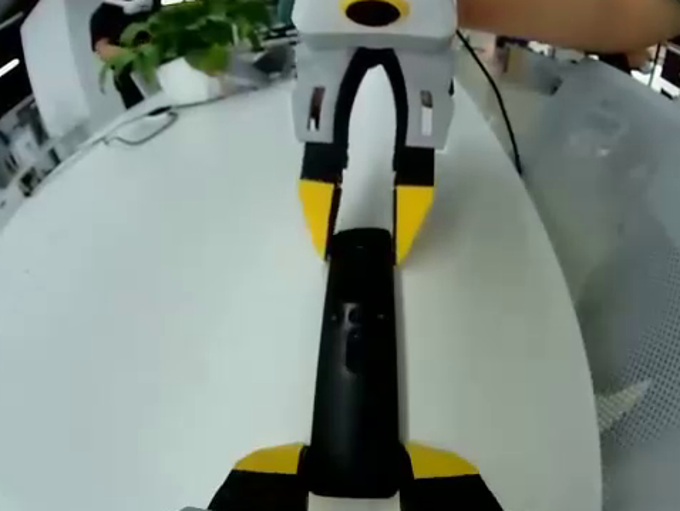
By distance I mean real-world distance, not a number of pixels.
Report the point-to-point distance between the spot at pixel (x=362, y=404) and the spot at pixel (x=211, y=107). 0.610 m
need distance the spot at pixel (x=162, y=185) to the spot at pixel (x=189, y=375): 0.250 m
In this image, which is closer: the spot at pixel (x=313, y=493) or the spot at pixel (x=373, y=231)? the spot at pixel (x=313, y=493)
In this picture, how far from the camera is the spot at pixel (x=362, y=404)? 0.113 m
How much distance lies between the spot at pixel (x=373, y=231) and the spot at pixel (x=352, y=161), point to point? 0.121 m
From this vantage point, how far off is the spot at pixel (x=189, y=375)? 0.148 m
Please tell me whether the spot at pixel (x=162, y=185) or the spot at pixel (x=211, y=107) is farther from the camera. the spot at pixel (x=211, y=107)
